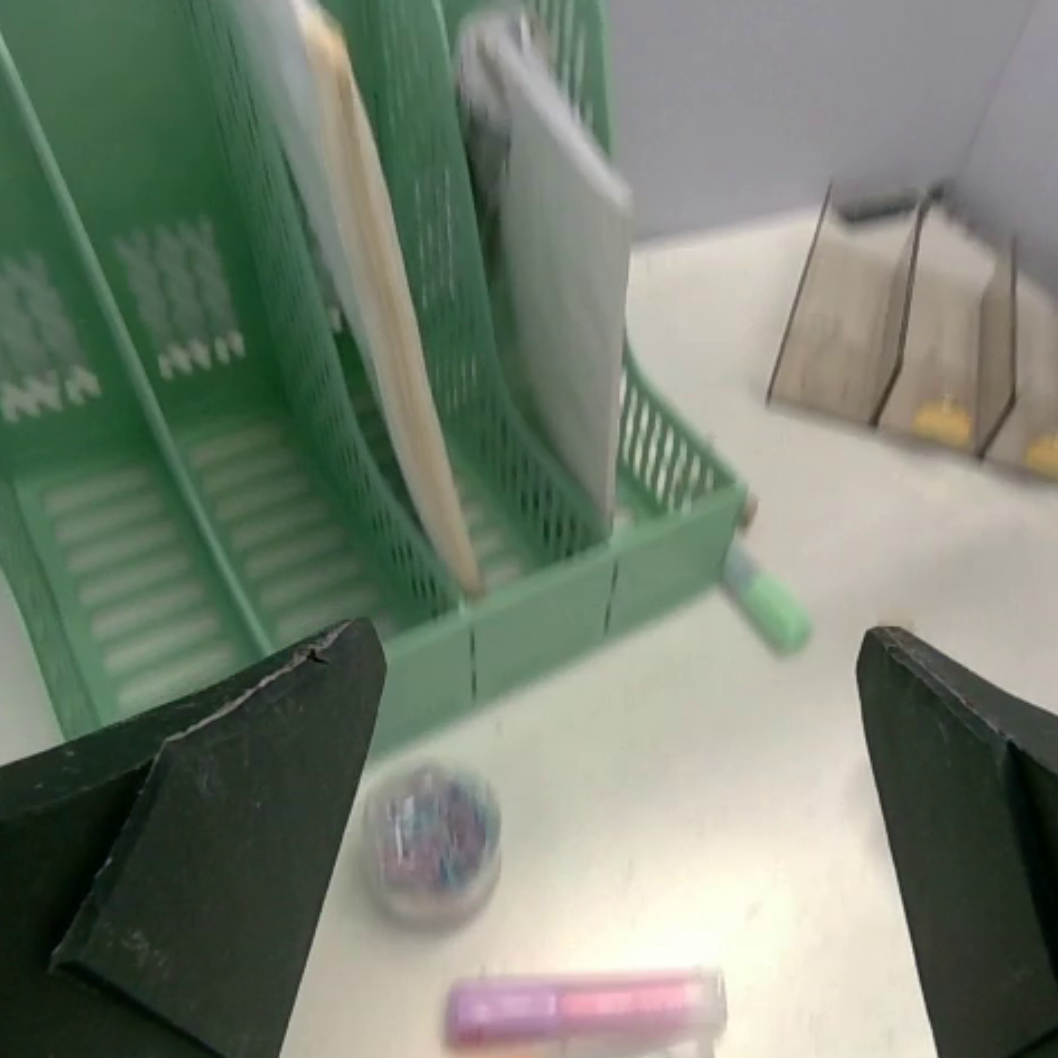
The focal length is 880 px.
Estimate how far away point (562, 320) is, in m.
0.379
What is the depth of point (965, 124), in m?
0.845
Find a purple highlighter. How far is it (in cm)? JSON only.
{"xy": [627, 1005], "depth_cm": 36.6}
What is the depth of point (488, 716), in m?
0.455
